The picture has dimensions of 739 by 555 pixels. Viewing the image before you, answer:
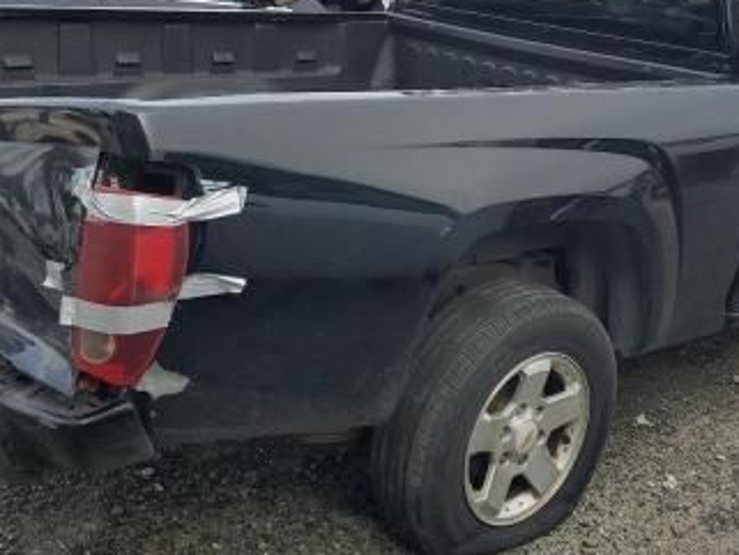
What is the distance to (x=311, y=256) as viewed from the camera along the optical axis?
8.91ft

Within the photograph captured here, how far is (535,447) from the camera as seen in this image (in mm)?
3363

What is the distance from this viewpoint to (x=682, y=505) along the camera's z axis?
12.3 feet

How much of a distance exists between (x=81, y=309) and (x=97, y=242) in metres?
0.15

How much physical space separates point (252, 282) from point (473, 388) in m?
0.73

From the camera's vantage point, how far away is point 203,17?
4.38 meters

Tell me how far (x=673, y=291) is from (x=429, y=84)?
4.86 feet

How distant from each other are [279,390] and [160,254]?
0.51 meters

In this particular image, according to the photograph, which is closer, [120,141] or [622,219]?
[120,141]

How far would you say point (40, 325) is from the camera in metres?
2.85

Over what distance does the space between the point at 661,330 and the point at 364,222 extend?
1.30 m

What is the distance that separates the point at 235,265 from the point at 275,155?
249mm

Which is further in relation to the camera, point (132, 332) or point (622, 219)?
point (622, 219)

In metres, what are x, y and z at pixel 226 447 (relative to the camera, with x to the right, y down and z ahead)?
(-0.45, 0.54, 3.94)

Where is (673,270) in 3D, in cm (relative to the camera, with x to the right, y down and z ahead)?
(90, -2, 360)

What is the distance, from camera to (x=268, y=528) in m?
3.51

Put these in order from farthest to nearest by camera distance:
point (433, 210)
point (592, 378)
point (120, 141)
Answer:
point (592, 378), point (433, 210), point (120, 141)

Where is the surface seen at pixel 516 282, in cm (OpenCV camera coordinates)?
(40, 1, 336)

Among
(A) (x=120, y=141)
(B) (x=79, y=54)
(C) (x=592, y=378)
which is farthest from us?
(B) (x=79, y=54)

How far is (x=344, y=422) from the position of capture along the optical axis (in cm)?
296

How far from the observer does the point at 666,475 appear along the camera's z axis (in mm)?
3936

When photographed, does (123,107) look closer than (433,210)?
Yes

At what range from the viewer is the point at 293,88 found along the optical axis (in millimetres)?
4680
